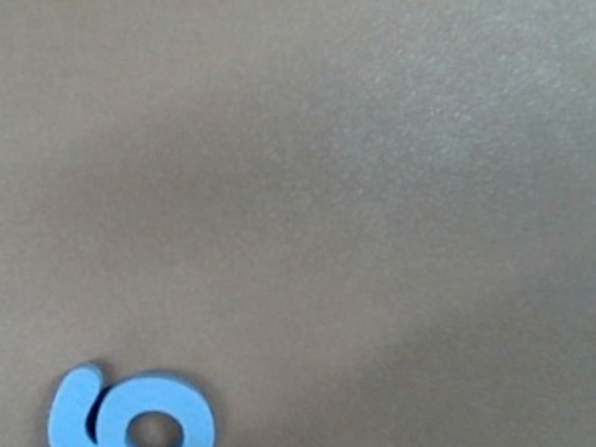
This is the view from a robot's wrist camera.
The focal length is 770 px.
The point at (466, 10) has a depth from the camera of 17.7 cm.
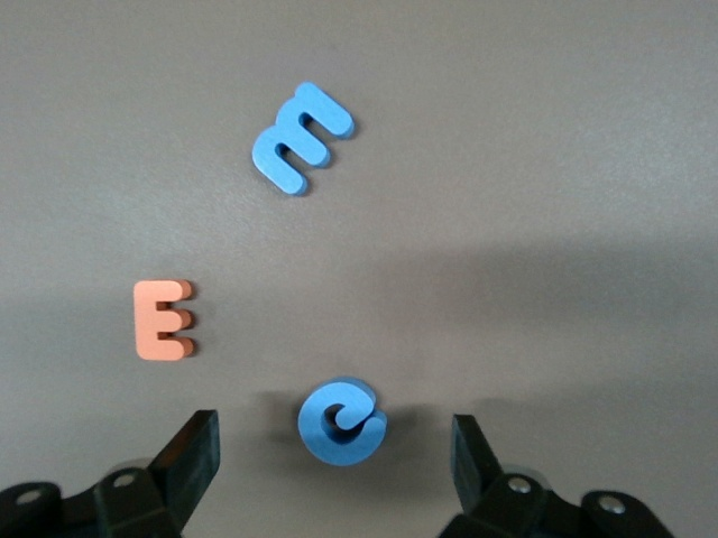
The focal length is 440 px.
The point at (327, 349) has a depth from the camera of 17.0 cm.
